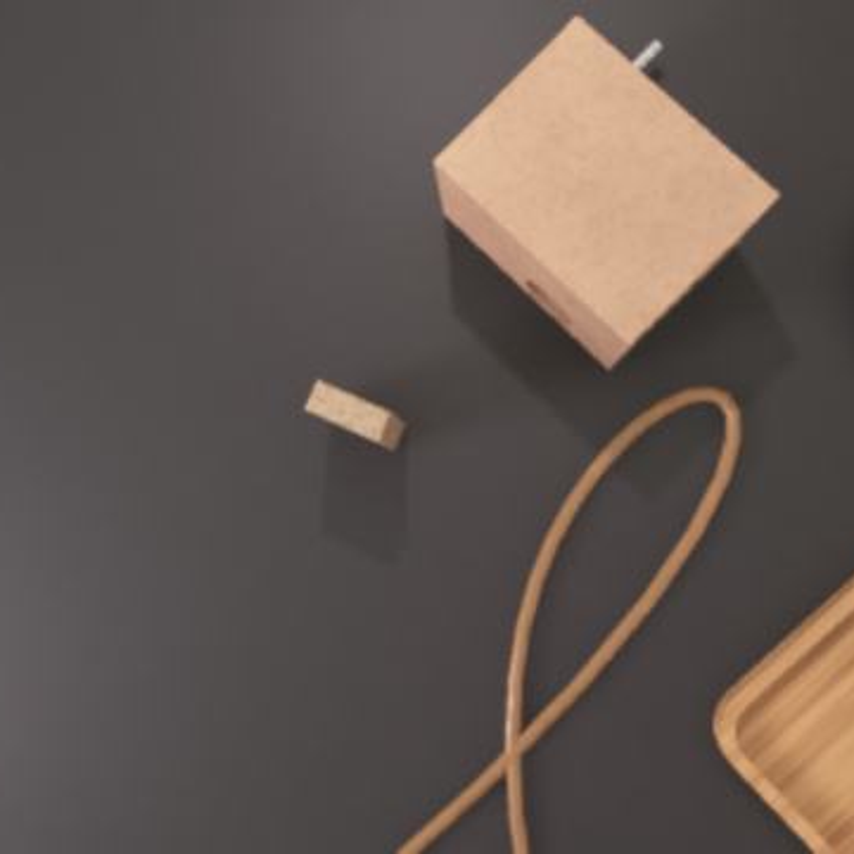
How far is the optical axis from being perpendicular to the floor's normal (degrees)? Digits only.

84

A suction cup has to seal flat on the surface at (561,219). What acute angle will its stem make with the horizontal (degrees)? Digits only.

90

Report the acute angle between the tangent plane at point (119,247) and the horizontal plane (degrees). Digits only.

0

